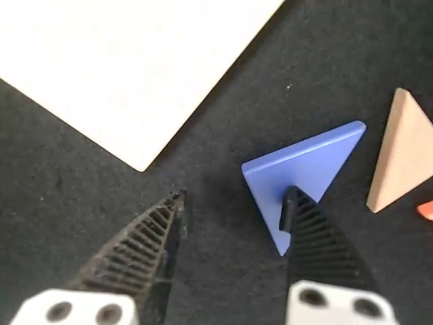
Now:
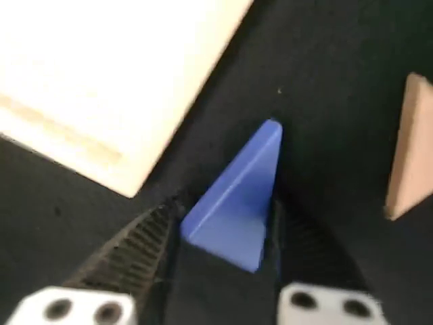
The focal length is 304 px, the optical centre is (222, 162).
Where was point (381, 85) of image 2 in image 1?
[375, 95]
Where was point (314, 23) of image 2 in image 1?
[326, 33]
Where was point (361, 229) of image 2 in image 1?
[343, 225]
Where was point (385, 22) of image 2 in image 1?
[384, 40]
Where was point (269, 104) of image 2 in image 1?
[278, 100]
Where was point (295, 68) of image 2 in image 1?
[305, 70]
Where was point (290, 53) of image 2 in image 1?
[303, 56]
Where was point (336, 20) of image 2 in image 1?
[344, 33]
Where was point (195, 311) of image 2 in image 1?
[179, 296]
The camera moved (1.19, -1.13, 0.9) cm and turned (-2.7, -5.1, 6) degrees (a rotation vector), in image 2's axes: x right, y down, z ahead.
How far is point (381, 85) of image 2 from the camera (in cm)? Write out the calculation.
Match in image 1: (375, 95)
Lens distortion: small
Without the rotation = (375, 95) rotated by (2.7, 5.1, -6) degrees = (404, 58)
Parallax in y = 58 − 85 = -27 px
Pixels from centre = 58 − 162 = -104 px
Depth = (focal length × move down − pixels from centre × move ahead) / parallax = (304 × (-1.13) − (-104) × 0.9) / (-27) = (-343.52 − (-93.6)) / (-27) = -249.92 / (-27) = 9.3 cm
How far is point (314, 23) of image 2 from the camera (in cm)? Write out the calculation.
Match in image 1: (326, 33)
Lens distortion: small
Without the rotation = (326, 33) rotated by (2.7, 5.1, -6) degrees = (344, -1)
Parallax in x = 344 − 314 = 30 px
Pixels from centre = 344 − 222 = 122 px
Depth = (focal length × move right − pixels from centre × move ahead) / parallax = (304 × 1.19 − 122 × 0.9) / 30 = (361.76 − 109.8) / 30 = 251.96 / 30 = 8.4 cm
